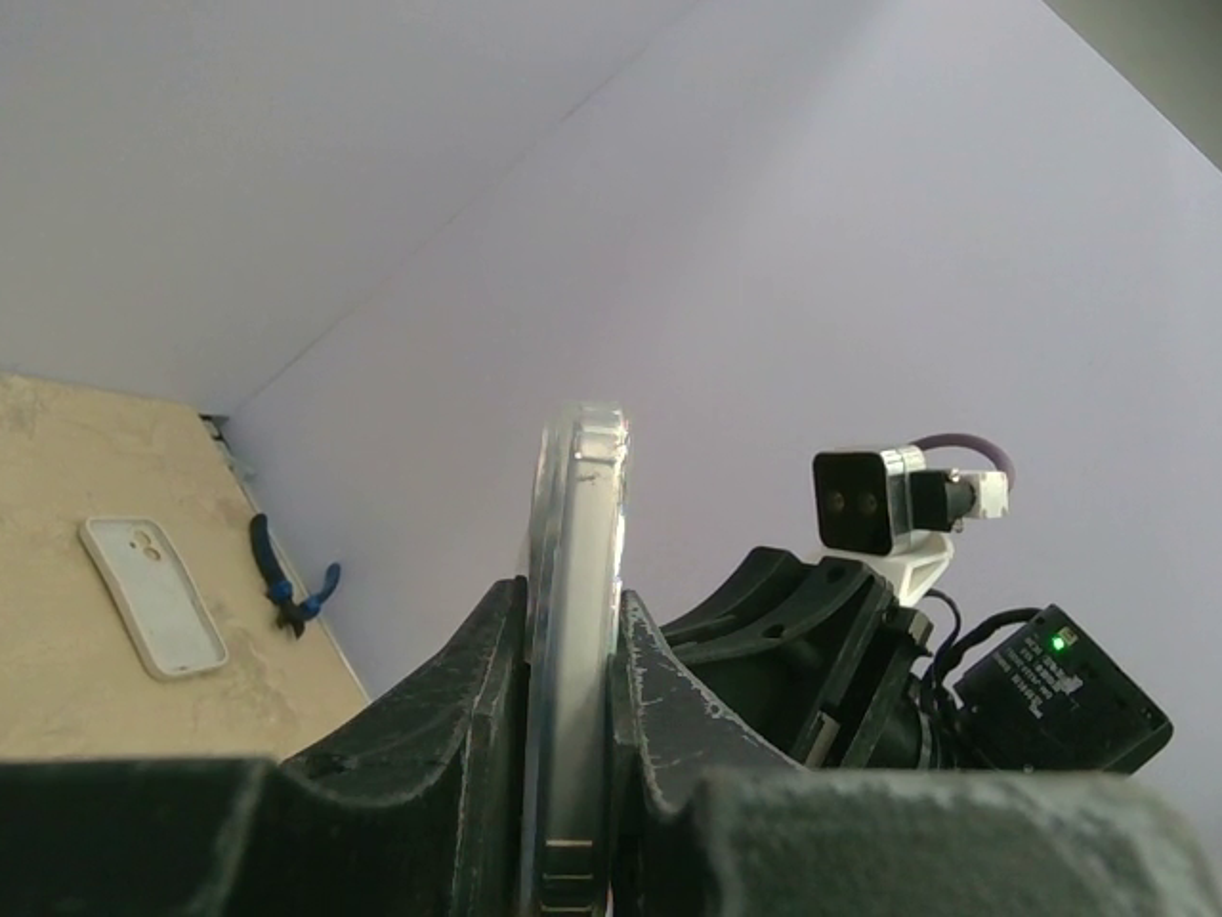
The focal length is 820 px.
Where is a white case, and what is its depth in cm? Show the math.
Location: (180, 648)
Edge pixels: (116, 518), (194, 674)
Apparent size = sqrt((194 - 116)**2 + (674 - 518)**2) = 174 px
Physical size ~ 15.1 cm
Depth = focal length * physical size / apparent size = 820 * 15.1 / 174 = 71.2 cm
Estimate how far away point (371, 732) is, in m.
0.081
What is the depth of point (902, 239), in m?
0.780
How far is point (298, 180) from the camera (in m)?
0.728
